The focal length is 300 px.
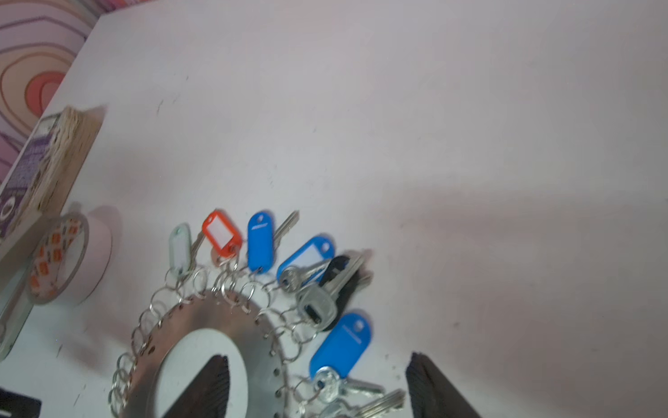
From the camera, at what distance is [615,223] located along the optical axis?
170mm

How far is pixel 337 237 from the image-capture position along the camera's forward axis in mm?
221

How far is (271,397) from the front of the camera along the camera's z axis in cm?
19.7

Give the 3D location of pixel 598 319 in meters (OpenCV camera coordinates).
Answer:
(0.130, 0.051, 0.159)

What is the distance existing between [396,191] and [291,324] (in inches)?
4.48

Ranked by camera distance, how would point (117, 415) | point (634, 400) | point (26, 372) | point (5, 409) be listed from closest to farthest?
1. point (634, 400)
2. point (5, 409)
3. point (117, 415)
4. point (26, 372)

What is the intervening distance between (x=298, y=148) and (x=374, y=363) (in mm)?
166

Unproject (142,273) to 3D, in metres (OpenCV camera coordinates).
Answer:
(-0.180, 0.057, 0.272)

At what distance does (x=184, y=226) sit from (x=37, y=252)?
0.596ft

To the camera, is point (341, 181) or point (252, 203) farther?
point (252, 203)

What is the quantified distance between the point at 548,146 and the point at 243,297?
228mm

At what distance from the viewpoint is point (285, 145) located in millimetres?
267

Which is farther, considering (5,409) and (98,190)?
(98,190)

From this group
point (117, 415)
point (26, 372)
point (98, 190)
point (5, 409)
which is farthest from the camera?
point (98, 190)

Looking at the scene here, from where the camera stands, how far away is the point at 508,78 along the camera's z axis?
218 millimetres

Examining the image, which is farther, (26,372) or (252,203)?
(26,372)

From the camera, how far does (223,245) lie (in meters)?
0.25

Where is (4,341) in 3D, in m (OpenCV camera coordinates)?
(-0.345, 0.130, 0.294)

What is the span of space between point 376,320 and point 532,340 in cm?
8.1

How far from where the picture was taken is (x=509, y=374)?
6.40 inches

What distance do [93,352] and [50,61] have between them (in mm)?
548

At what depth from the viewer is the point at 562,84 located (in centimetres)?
20.4

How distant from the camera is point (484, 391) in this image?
6.44 inches
